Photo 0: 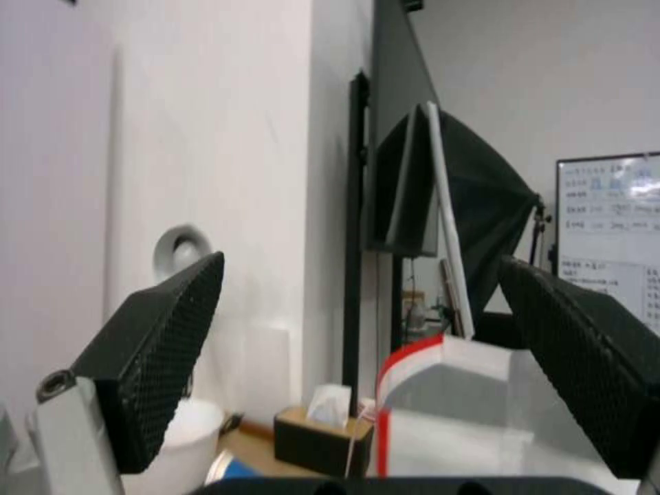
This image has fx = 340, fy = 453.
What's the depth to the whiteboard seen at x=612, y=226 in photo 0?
That's 2.041 m.
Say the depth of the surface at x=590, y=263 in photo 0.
The depth is 2.080 m.
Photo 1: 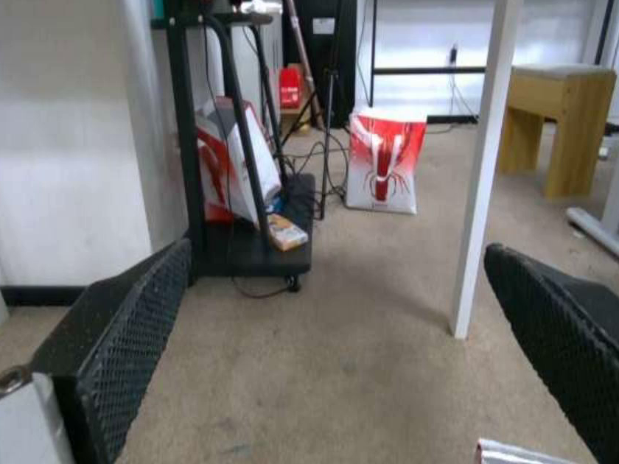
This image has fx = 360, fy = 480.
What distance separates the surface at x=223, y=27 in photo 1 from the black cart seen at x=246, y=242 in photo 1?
0.471 m or so.
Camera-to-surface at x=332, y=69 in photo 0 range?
1.018 m, roughly.
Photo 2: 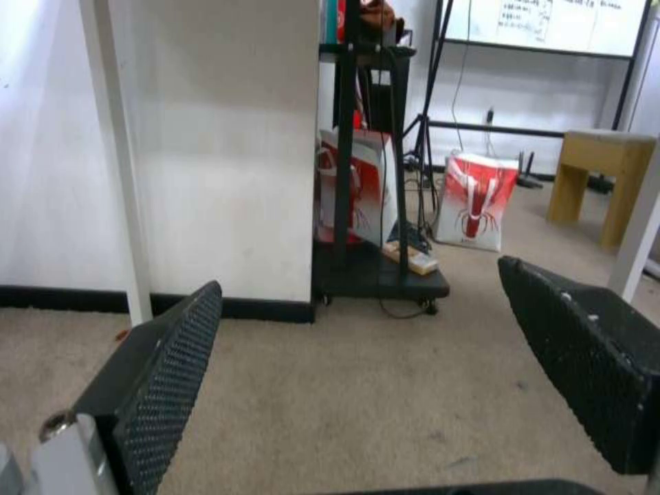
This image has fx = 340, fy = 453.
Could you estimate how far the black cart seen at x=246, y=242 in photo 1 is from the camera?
The black cart seen at x=246, y=242 in photo 1 sits about 1.125 m away.
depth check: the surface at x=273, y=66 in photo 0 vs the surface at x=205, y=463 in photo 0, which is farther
That would be the surface at x=273, y=66 in photo 0.
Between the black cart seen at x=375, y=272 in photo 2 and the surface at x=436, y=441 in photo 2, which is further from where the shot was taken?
It's the black cart seen at x=375, y=272 in photo 2.
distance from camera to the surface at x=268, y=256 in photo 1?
The surface at x=268, y=256 in photo 1 sits about 1.064 m away.
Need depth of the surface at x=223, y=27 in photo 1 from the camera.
Estimated at 0.910 m.
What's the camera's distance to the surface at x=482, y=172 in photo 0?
Looks like 1.241 m.
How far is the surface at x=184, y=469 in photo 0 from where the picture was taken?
The depth is 0.642 m.
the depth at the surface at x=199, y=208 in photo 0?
1.078 m, roughly.
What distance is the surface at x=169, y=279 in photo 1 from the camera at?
I'd say 0.097 m.
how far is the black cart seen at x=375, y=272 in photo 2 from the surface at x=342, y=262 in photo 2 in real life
~0.112 m
